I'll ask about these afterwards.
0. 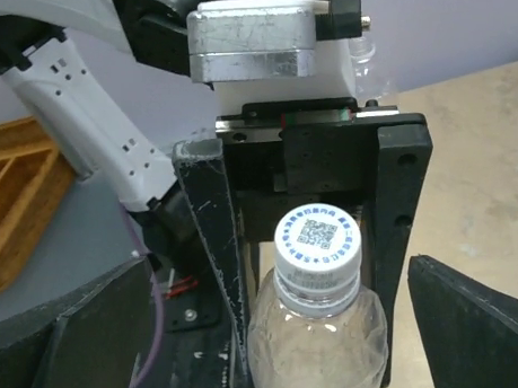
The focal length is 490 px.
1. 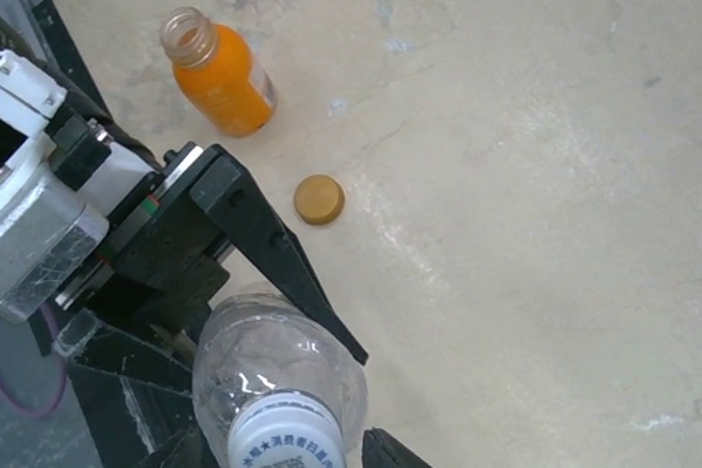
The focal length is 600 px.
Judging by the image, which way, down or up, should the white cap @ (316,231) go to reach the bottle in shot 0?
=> down
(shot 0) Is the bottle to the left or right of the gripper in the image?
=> right
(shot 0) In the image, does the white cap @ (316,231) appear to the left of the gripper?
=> no
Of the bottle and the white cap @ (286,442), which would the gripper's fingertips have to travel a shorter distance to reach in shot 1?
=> the white cap
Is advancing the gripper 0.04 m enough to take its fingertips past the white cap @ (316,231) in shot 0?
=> yes
